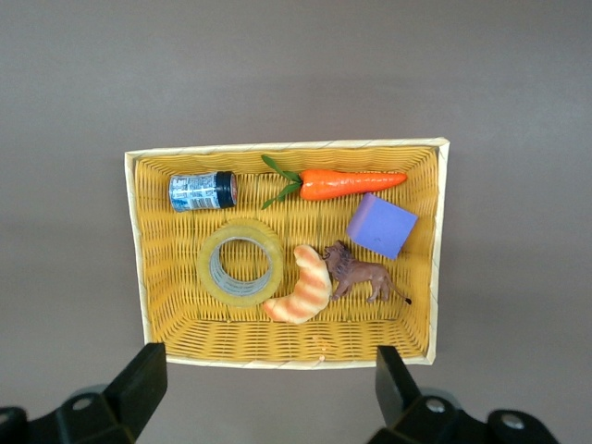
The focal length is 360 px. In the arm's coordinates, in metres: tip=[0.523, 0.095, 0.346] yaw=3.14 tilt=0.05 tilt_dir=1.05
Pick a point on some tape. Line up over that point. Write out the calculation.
Tape: at (233, 291)
Going straight down, the gripper lands at: (294, 227)
Offset right in the image: about -0.082 m
Offset up in the image: about -0.080 m
Image right, in the arm's axes = (cos(yaw), sin(yaw)) = (cos(3.14), sin(3.14)) = (-1.000, 0.002)
Image up, in the arm's axes = (-sin(yaw), cos(yaw)) = (-0.002, -1.000)
Move = offset right * image right + offset up * image up = -0.082 * (-1.000, 0.002) + (-0.080) * (-0.002, -1.000) = (0.082, 0.080) m
New position = tip + move = (0.523, 0.095) + (0.082, 0.080) = (0.605, 0.175) m
Length of the move = sqrt(0.082^2 + 0.080^2) = 0.115 m
Already lined up (within 0.02 m)? 0.115 >= 0.02, so no
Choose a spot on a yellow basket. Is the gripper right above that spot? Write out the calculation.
Yellow basket: at (204, 332)
Going straight down, the gripper lands at: (294, 227)
Offset right in the image: about -0.130 m
Offset up in the image: about -0.149 m
Image right, in the arm's axes = (cos(yaw), sin(yaw)) = (cos(3.14), sin(3.14)) = (-1.000, 0.002)
Image up, in the arm's axes = (-sin(yaw), cos(yaw)) = (-0.002, -1.000)
Move = offset right * image right + offset up * image up = -0.130 * (-1.000, 0.002) + (-0.149) * (-0.002, -1.000) = (0.130, 0.149) m
New position = tip + move = (0.523, 0.095) + (0.130, 0.149) = (0.653, 0.244) m
Length of the move = sqrt(0.130^2 + 0.149^2) = 0.198 m
Lined up (within 0.02 m)? 0.198 >= 0.02, so no
